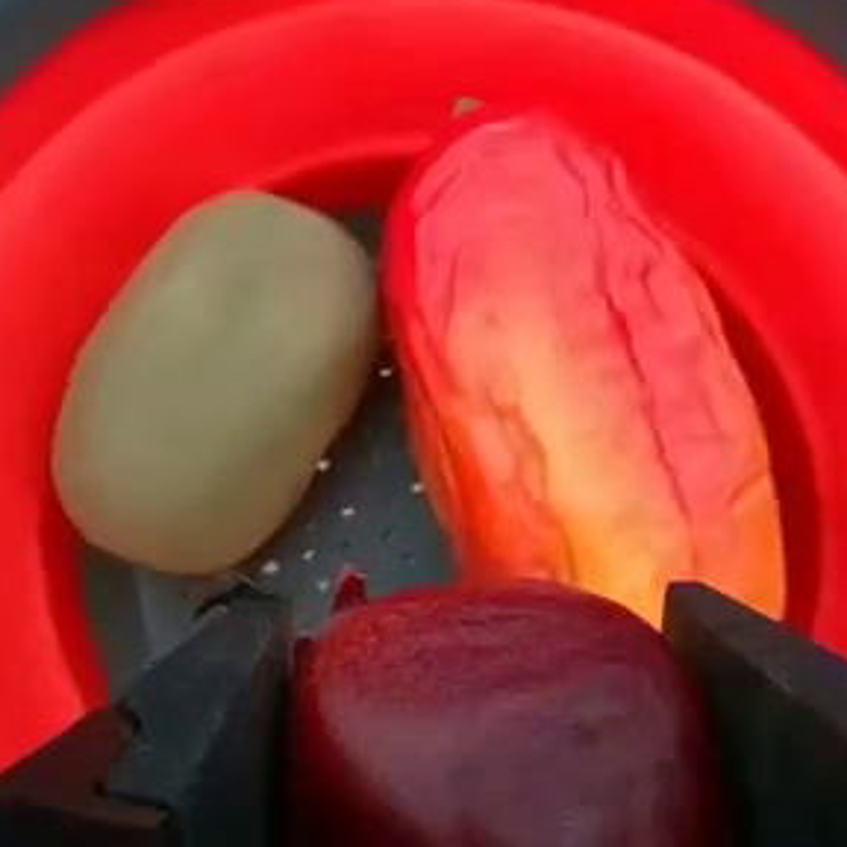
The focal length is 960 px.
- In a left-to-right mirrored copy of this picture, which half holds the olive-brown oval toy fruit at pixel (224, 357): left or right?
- right
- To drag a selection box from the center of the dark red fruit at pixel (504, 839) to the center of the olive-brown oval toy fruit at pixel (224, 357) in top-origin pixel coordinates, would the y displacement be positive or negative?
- negative
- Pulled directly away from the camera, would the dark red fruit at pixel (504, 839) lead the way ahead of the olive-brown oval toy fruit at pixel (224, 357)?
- no
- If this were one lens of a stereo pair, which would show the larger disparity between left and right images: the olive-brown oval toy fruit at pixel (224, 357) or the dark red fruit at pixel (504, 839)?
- the dark red fruit
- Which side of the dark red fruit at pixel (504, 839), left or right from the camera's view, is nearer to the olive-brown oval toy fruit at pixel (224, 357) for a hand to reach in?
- left
